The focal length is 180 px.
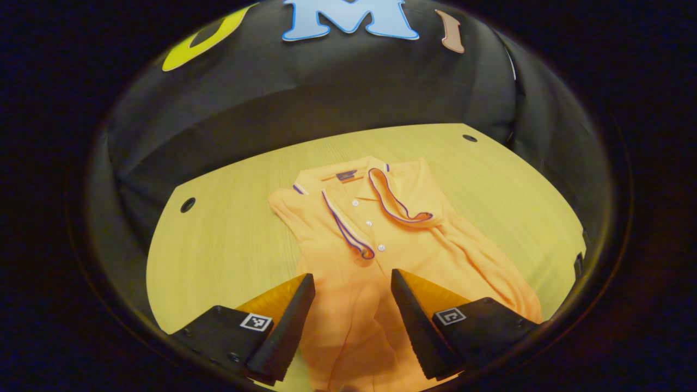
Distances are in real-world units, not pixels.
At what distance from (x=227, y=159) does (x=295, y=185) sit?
31.9 cm

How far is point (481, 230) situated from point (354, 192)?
0.739ft

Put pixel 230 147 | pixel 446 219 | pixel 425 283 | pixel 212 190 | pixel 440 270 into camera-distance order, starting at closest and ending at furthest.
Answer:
pixel 425 283, pixel 440 270, pixel 446 219, pixel 212 190, pixel 230 147

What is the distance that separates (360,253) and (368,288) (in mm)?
48

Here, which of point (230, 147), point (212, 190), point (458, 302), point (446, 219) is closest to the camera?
point (458, 302)

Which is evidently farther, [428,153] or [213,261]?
[428,153]

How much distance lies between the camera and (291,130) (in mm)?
452

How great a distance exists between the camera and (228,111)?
34.2 cm

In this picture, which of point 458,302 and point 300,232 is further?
point 300,232

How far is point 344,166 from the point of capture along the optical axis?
0.347 meters

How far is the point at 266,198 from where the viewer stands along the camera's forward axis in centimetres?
30.4

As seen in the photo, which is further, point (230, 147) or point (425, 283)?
point (230, 147)

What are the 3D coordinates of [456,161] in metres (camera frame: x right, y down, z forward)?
(0.266, -0.101, 0.363)

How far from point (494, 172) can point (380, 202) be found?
343 mm

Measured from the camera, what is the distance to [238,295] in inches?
6.33

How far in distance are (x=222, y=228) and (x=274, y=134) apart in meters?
0.334

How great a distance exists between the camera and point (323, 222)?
0.234 meters

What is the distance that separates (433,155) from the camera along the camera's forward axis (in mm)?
387

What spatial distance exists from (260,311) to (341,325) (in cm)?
10.2

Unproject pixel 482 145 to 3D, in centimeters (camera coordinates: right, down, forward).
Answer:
(46.3, -20.6, 44.3)

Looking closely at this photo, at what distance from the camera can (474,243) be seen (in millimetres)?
188

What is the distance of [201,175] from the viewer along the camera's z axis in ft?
1.396

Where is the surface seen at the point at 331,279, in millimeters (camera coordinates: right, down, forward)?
(-19, 103, 176)
